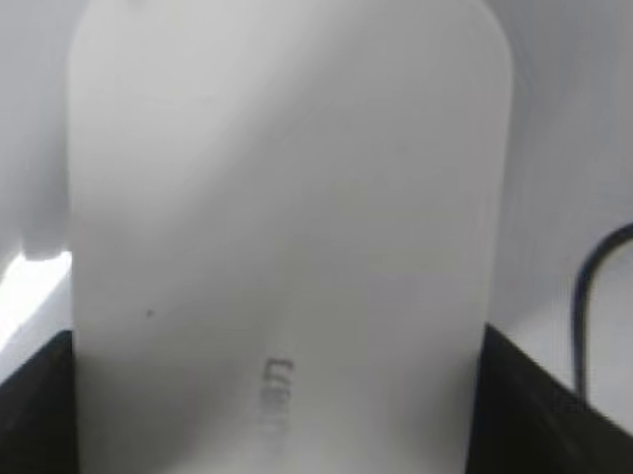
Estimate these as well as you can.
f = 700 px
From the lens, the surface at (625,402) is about 15.6 centimetres away.
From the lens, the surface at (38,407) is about 8.9 centimetres away.
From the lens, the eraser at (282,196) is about 10.5 centimetres away.
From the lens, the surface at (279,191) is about 10.4 centimetres away.
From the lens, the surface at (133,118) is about 10.1 centimetres away.
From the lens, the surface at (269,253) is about 10.6 centimetres away.
